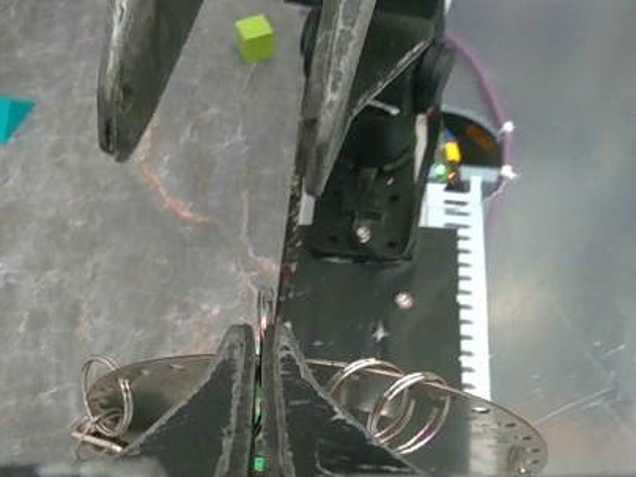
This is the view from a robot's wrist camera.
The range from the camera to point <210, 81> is 561 mm.
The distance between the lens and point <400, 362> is 422 mm.
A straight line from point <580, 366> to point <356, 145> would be 202 mm long.
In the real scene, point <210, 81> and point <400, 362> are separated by 285 mm, point to point.
